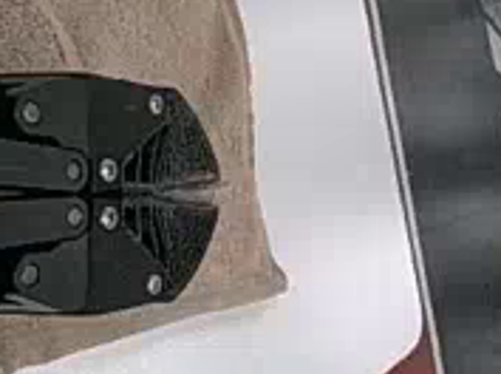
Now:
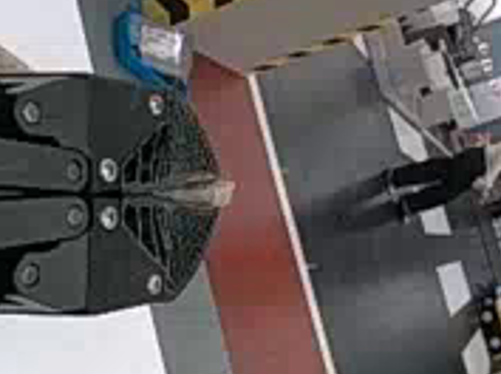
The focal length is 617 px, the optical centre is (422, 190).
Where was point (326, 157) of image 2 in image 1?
[429, 68]
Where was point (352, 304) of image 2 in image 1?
[441, 214]
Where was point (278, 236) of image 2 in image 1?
hidden
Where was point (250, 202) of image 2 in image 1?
hidden
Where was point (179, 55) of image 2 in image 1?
out of view
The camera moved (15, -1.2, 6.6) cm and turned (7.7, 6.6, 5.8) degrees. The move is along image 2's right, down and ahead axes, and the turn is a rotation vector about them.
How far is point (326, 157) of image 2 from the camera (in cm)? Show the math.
Same point in image 1: (429, 68)
Lens distortion: small
Without the rotation = (429, 68) rotated by (-7.7, -6.6, -5.8) degrees = (350, 155)
Parallax in x = 350 - 326 = 24 px
Pixels from centre = 350 - 422 = -72 px
Depth = (focal length * move right - pixels from centre * move ahead) / parallax = (617 * 15 - (-72) * 6.6) / 24 = (9255 - (-475.2)) / 24 = 9730.2 / 24 = 405.4 cm
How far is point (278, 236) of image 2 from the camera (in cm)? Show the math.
Same point in image 1: hidden, so can't triangulate
Depth ~ 293.1 cm
